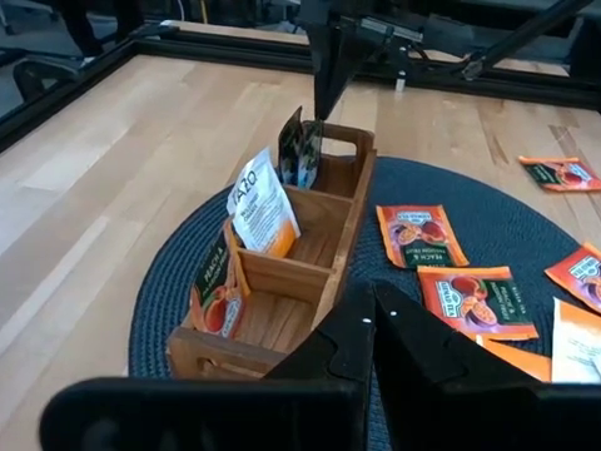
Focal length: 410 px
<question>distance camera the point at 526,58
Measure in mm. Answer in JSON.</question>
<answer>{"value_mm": 729}</answer>
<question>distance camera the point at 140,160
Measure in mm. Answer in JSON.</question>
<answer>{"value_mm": 427}</answer>
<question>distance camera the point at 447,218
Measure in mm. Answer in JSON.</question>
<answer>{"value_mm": 375}</answer>
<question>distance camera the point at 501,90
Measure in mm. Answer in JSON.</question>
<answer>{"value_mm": 580}</answer>
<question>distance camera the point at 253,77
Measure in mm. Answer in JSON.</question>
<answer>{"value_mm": 596}</answer>
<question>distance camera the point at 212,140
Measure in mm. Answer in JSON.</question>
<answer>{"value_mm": 463}</answer>
